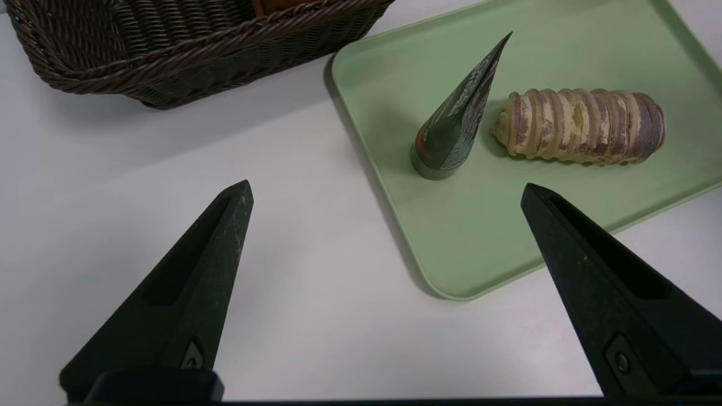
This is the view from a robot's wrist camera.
1. Compute the depth of the striped bread loaf at (581, 126) in camera coordinates.
a: 31.2 cm
b: 53.0 cm
c: 89.9 cm
a: 31.2 cm
2. So how far away from us is the surface at (158, 38) in this picture?
a: 17.2 cm
b: 35.3 cm
b: 35.3 cm
3. Compared to the dark green-black tube at (456, 123), how much farther from the lens is the surface at (144, 256)?
a: 5.3 cm
b: 7.7 cm
b: 7.7 cm
4. What's the camera's distance to the surface at (532, 123)?
a: 49.8 cm
b: 31.5 cm
b: 31.5 cm
5. Would the surface at (238, 127) be farther from the viewpoint than the surface at (654, 361)?
a: Yes
b: No
a: Yes
